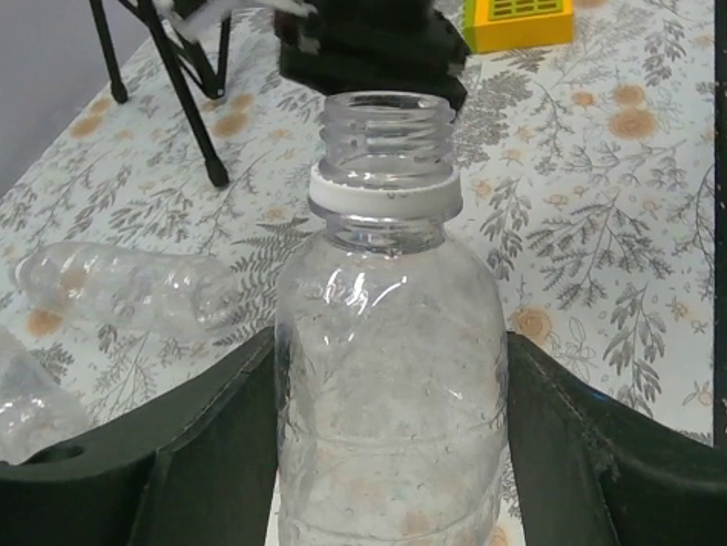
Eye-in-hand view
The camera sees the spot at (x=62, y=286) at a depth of 48.1 centimeters.
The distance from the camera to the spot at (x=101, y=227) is 59.8 centimeters.
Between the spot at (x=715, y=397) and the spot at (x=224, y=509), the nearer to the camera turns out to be the spot at (x=224, y=509).
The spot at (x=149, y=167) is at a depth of 64.1 centimeters.
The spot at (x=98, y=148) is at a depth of 69.3 centimeters.
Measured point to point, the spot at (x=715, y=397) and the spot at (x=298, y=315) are 31.9 centimeters apart.
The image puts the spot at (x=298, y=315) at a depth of 12.7 centimeters.
